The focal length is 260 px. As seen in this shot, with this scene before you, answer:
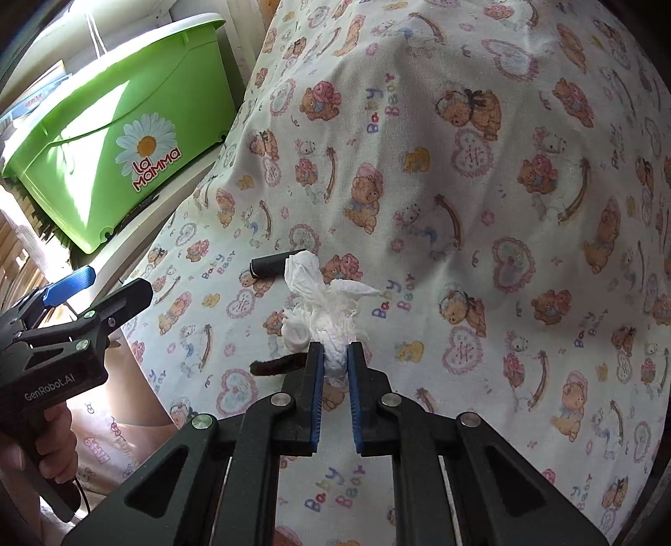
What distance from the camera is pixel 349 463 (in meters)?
0.12

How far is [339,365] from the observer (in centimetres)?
11.3

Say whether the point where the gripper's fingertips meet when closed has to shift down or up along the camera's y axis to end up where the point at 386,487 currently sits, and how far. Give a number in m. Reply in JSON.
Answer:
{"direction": "down", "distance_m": 0.076}

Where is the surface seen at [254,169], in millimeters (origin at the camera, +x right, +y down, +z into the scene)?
(-75, -106, 216)

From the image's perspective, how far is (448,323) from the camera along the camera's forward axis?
0.15 metres

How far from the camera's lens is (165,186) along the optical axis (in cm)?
36.1

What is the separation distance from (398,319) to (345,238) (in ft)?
0.23

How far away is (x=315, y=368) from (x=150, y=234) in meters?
0.39

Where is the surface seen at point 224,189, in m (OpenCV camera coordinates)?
(-0.112, -0.095, 0.234)

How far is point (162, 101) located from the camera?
0.26m

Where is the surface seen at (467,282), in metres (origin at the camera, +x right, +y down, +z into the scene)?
(0.087, 0.000, 0.154)

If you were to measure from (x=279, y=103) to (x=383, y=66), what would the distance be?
0.09 meters

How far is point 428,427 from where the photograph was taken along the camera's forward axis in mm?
62

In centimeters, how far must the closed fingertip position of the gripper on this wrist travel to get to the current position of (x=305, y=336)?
1.9

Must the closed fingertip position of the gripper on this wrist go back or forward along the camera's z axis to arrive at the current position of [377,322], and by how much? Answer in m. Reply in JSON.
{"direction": "forward", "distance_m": 0.042}

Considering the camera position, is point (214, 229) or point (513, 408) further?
point (214, 229)

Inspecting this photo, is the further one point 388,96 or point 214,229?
point 214,229

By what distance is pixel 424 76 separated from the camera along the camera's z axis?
0.10 m

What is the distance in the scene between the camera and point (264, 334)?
181mm

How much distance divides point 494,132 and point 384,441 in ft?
0.49

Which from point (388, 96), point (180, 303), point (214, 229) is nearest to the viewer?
point (388, 96)

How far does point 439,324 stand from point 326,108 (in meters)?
0.16

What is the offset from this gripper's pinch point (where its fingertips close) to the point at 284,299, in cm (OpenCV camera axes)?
(-4.0, -2.4, 6.7)

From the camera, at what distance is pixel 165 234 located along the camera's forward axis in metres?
0.28

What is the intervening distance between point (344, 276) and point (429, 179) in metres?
0.10

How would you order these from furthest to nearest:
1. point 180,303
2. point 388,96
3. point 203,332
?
1. point 180,303
2. point 203,332
3. point 388,96
